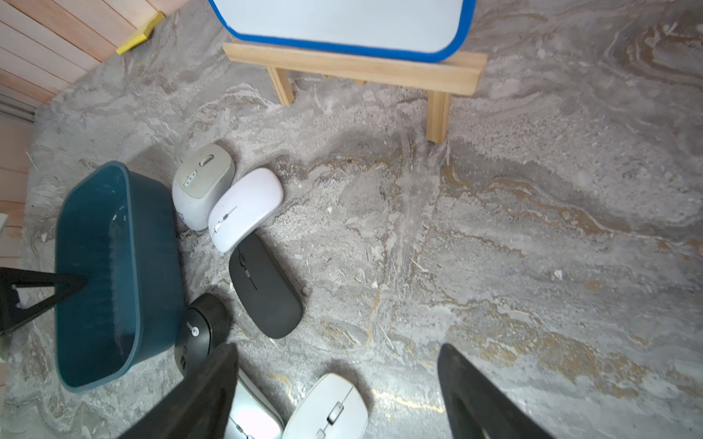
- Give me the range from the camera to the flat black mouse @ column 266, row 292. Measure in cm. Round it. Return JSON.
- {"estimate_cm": 26}
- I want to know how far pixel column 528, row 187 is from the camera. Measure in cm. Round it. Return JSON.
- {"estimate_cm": 20}
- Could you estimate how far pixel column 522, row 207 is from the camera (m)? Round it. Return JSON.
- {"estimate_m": 0.20}
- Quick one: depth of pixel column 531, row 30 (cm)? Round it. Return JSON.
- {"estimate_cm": 22}
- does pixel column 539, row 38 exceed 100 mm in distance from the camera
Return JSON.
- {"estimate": true}
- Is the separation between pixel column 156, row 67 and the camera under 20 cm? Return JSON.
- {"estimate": false}
